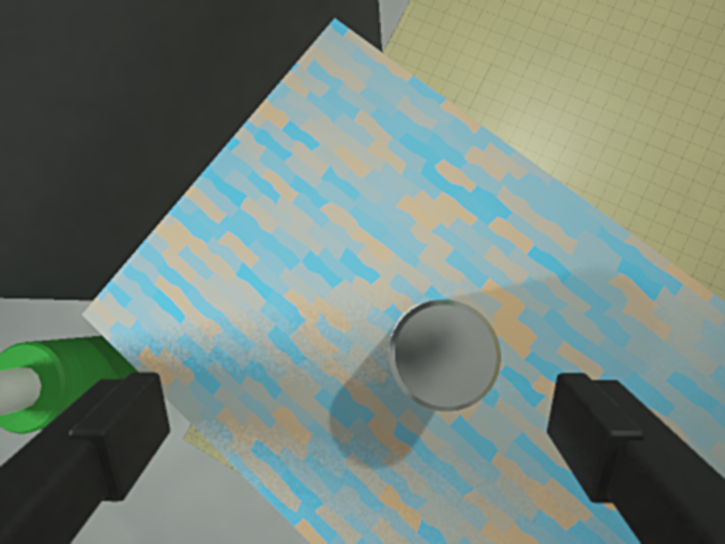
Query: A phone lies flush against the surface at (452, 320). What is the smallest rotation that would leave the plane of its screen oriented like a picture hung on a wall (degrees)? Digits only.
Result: 90
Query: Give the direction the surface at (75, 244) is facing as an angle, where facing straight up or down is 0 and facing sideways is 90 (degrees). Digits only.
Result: 90
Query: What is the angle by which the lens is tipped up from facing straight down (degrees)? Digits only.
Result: 8
